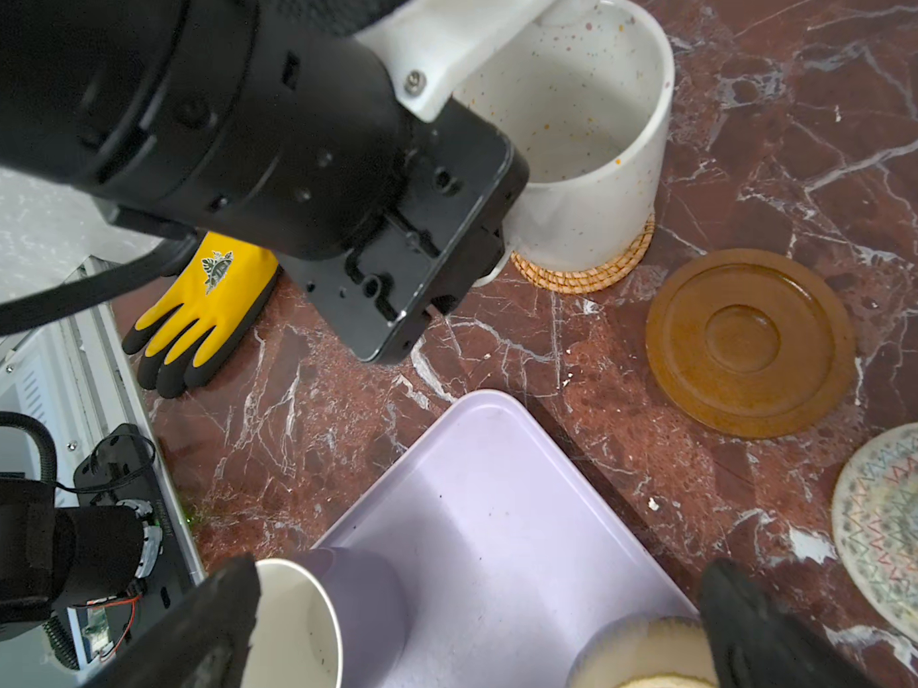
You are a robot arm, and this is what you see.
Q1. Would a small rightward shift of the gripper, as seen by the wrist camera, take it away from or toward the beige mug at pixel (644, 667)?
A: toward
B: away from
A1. A

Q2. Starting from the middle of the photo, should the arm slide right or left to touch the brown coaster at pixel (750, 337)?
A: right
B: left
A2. A

